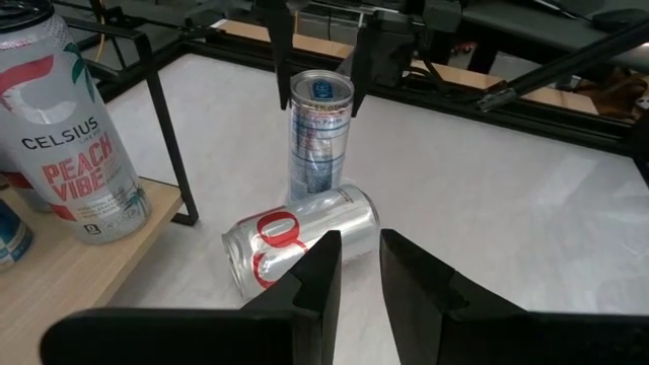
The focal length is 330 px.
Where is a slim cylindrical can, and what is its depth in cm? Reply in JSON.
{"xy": [269, 239], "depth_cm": 24.0}
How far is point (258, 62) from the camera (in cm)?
56.0
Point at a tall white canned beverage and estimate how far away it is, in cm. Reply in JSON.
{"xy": [59, 137], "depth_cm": 18.0}
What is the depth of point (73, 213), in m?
0.216
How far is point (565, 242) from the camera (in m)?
0.345
